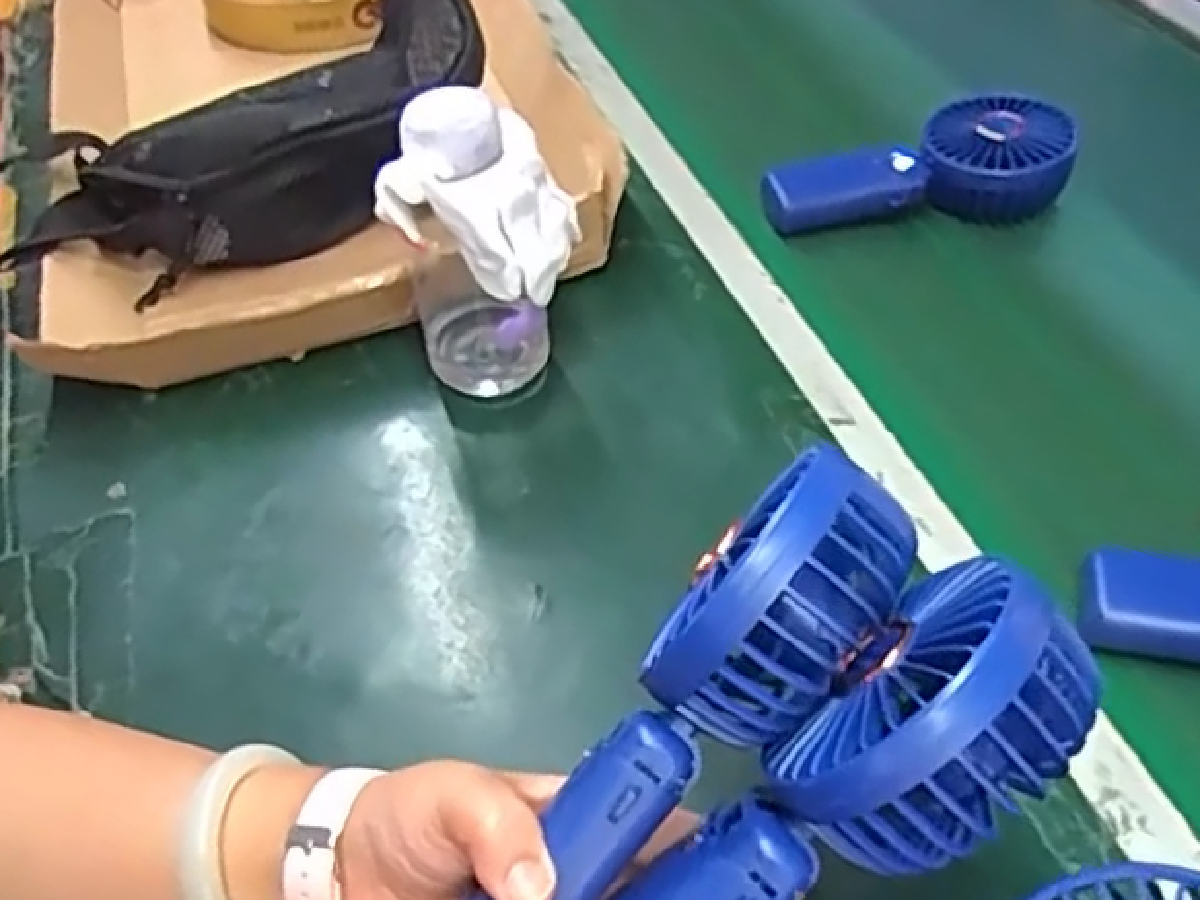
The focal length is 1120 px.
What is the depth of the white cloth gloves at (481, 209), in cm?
51.9
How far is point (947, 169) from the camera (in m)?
0.662
